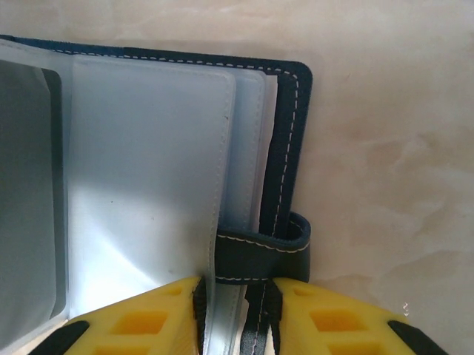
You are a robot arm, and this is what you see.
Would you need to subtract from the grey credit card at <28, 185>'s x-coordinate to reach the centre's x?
No
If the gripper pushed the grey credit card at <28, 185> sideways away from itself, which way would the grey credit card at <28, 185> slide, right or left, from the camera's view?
Left
